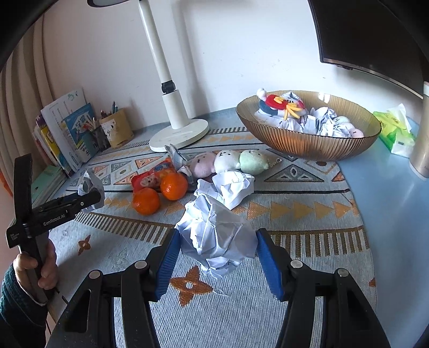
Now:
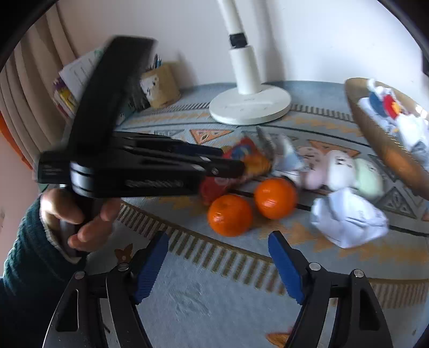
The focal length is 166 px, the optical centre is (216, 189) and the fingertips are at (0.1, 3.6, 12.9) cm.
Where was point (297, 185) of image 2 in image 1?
[188, 176]
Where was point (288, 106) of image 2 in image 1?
[203, 131]
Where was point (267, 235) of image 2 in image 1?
[170, 211]
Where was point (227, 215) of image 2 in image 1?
[141, 201]
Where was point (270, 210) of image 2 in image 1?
[169, 194]
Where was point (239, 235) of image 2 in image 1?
[152, 214]
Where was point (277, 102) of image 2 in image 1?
[195, 130]
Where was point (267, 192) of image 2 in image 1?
[165, 183]
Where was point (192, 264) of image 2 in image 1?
[124, 237]
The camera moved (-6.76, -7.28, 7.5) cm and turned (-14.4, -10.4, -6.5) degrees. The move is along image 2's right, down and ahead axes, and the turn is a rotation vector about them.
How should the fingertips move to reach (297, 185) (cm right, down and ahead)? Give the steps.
Same point in image 1: (188, 176)
Lens distortion: too large to triangulate
Depth by eye ≈ 13.9 cm
Right of the camera ≈ 7.4 cm
Down from the camera ≈ -0.3 cm
Offset = (right, down, depth) - fingertips = (7.4, -0.3, 13.9) - (0.1, 3.6, 12.9) = (7.3, -3.9, 1.0) cm
Between the fingers? no
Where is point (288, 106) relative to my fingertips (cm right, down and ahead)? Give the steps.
Same point in image 1: (203, 131)
Lens distortion: too large to triangulate
Depth by eye ≈ 23.2 cm
Right of the camera ≈ 11.9 cm
Down from the camera ≈ -13.6 cm
Offset = (right, down, depth) - fingertips = (11.9, -13.6, 23.2) - (0.1, 3.6, 12.9) = (11.8, -17.2, 10.3) cm
Between the fingers? no
